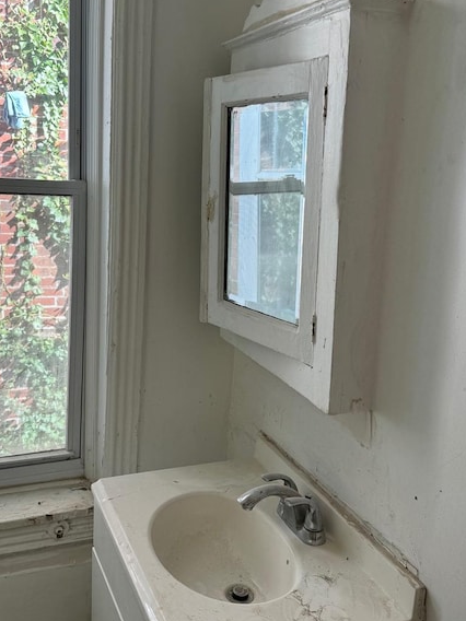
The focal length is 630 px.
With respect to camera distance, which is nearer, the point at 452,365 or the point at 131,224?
the point at 452,365

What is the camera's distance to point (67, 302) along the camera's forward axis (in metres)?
1.66

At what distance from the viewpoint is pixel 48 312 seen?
1.65 m

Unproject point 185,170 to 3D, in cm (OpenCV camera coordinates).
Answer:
(-12, -35, 155)

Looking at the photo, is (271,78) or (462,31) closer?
(462,31)

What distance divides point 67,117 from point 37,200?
225 mm

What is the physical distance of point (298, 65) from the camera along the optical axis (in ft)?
3.56

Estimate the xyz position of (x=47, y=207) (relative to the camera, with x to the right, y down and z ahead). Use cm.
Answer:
(-47, -27, 159)

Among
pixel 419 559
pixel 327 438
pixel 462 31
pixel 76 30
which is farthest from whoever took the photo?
pixel 76 30

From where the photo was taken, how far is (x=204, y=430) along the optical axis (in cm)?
173

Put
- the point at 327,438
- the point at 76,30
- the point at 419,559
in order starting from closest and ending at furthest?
the point at 419,559 < the point at 327,438 < the point at 76,30

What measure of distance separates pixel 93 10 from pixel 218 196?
575mm

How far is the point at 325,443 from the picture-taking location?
130cm

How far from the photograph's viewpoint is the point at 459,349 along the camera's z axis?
0.93 metres

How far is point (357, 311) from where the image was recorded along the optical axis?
1072 mm

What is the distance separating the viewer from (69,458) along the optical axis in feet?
5.72

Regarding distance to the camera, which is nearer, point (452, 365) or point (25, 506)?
point (452, 365)

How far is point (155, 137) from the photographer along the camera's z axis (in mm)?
1506

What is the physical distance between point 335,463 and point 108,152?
874mm

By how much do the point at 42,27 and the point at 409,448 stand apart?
1281 mm

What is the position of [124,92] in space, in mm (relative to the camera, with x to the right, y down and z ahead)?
(-257, -515, 1449)

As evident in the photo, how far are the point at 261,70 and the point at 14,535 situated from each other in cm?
123

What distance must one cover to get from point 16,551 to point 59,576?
0.13 m
